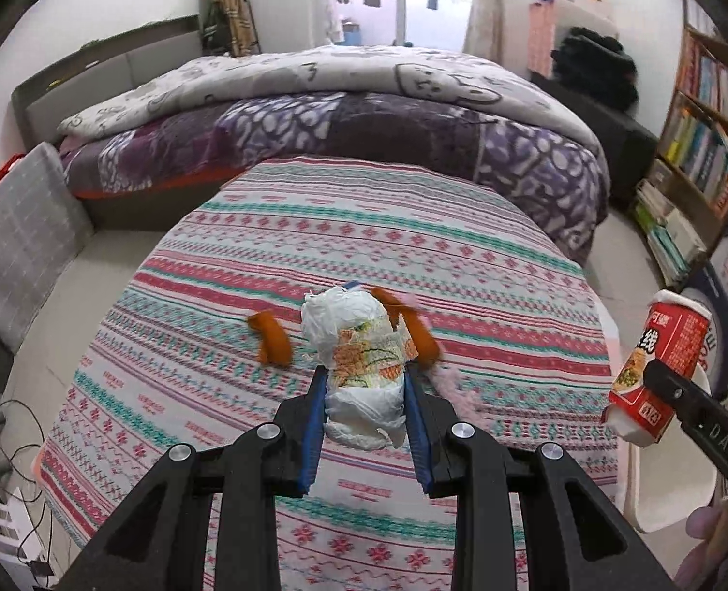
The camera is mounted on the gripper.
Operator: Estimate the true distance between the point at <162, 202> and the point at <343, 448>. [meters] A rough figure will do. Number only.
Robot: 0.84
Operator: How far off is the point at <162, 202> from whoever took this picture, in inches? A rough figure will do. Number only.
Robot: 27
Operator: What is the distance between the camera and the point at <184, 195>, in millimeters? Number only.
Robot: 639
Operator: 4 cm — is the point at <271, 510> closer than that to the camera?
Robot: no
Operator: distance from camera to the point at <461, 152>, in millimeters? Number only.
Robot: 446
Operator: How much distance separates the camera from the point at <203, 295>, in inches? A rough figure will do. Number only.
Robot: 12
